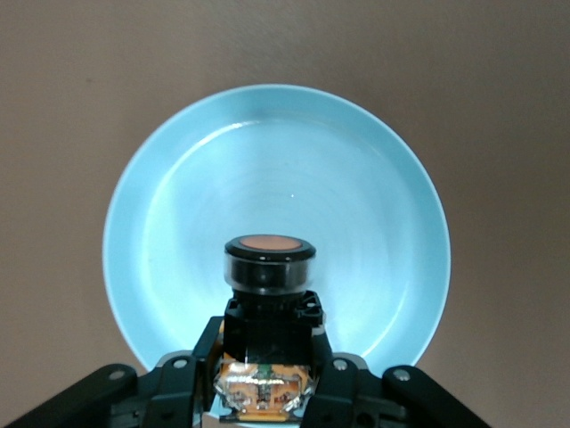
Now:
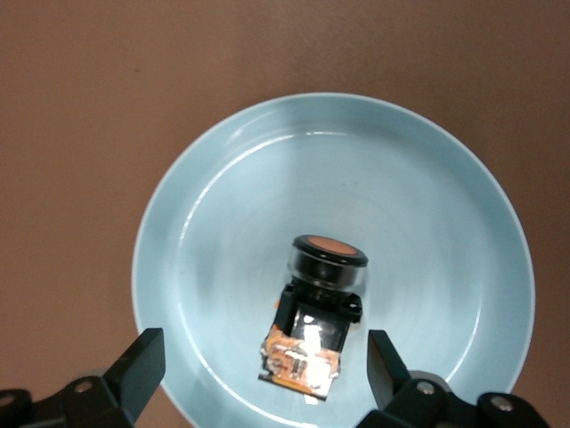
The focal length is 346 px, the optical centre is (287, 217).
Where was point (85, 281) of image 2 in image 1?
[57, 283]
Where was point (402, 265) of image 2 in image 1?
[344, 228]
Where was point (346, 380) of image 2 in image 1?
hidden
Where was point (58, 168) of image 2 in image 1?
[17, 178]
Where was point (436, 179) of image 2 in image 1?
[363, 151]
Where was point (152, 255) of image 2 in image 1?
[120, 247]
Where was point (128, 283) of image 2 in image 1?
[100, 279]
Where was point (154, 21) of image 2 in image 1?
[98, 34]
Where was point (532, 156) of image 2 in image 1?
[438, 125]
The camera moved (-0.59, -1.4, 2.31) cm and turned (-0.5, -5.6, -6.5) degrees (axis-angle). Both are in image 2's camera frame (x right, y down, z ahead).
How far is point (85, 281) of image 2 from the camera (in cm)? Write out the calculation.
In image 1: (57, 283)
Lens distortion: small
Without the rotation = (57, 283) rotated by (0.5, 5.6, 6.5) degrees = (98, 253)
Disparity in y = 253 − 281 = -28 px
Pixels from centre = 253 − 217 = 36 px
Depth = (focal length × move down − pixels from centre × move ahead) / disparity = (346 × (-1.4) − 36 × 2.31) / (-28) = (-484.4 − 83.16) / (-28) = -567.56 / (-28) = 20.3 cm
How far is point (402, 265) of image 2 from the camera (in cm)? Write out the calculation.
In image 1: (344, 228)
Lens distortion: small
Without the rotation = (344, 228) rotated by (0.5, 5.6, 6.5) degrees = (378, 234)
Disparity in y = 234 − 265 = -31 px
Pixels from centre = 234 − 217 = 17 px
Depth = (focal length × move down − pixels from centre × move ahead) / disparity = (346 × (-1.4) − 17 × 2.31) / (-31) = (-484.4 − 39.27) / (-31) = -523.67 / (-31) = 16.9 cm
